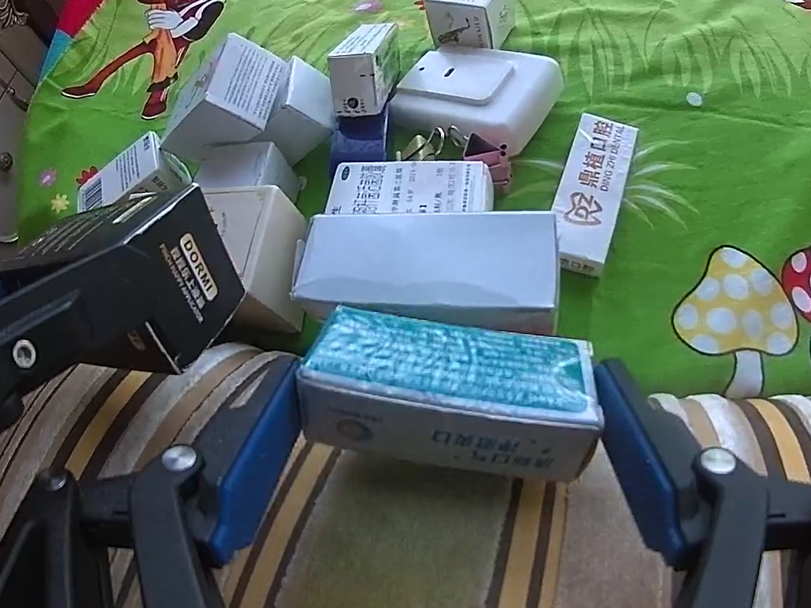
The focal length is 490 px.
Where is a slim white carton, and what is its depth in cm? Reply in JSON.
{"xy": [594, 189], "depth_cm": 21.2}
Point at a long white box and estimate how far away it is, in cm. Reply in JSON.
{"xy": [431, 266], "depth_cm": 15.3}
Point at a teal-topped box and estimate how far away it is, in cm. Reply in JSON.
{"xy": [452, 395], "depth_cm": 10.2}
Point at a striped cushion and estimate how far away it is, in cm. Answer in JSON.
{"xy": [412, 593], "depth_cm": 9.5}
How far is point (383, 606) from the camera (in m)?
0.09
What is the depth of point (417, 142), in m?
0.24
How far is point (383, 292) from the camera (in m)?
0.15
